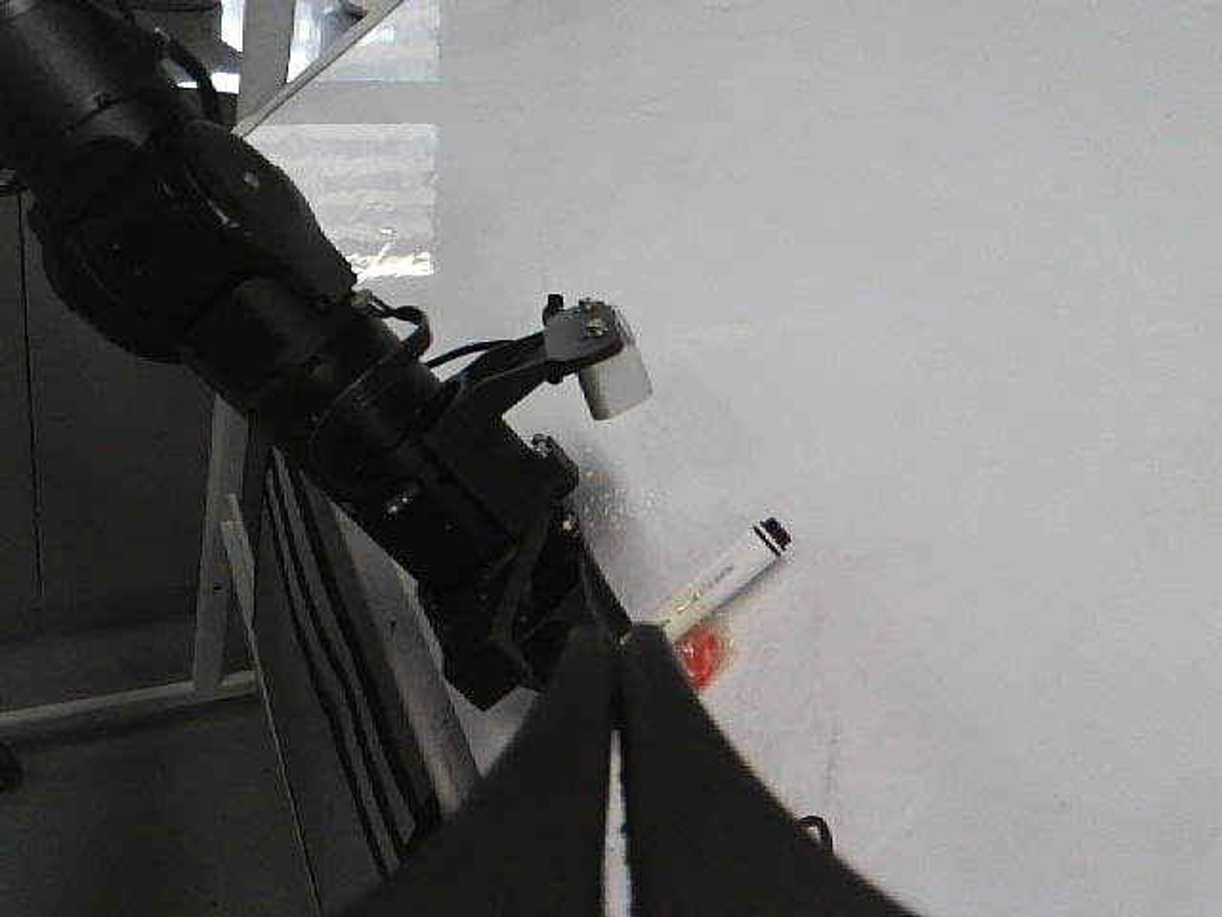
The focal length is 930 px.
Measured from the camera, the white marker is 38.3 centimeters away.
